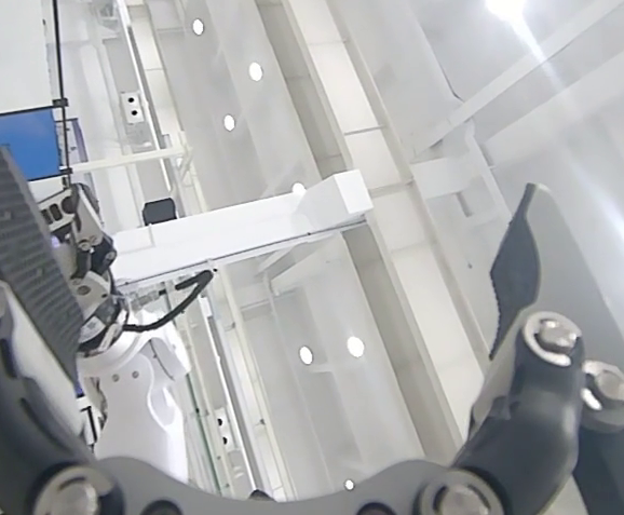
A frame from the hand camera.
Quick one: depth of pixel x=52, y=120? Reply in plain English.
Answer:
Pixel x=52, y=120 appears at a camera distance of 4.10m.
Give me the range from the camera to pixel x=144, y=357. Reply in plain English.
Answer:
In camera coordinates, pixel x=144, y=357 has a depth of 0.51m.
Could you check which is nearer to the camera, pixel x=134, y=447 or pixel x=45, y=168? Reply in plain English.
Answer:
Comparing pixel x=134, y=447 with pixel x=45, y=168, the nearer to the camera is pixel x=134, y=447.
Roughly how far is pixel x=134, y=447 from pixel x=45, y=168 in the actual scene? Reply in plain English.
Answer:
In the real scene, pixel x=134, y=447 and pixel x=45, y=168 are separated by 5.16m, point to point.
Estimate, in the real 3D scene, the distance from pixel x=52, y=120 to pixel x=144, y=357. Reply in plain English.
Answer:
The real-world distance between pixel x=52, y=120 and pixel x=144, y=357 is approximately 4.32m.
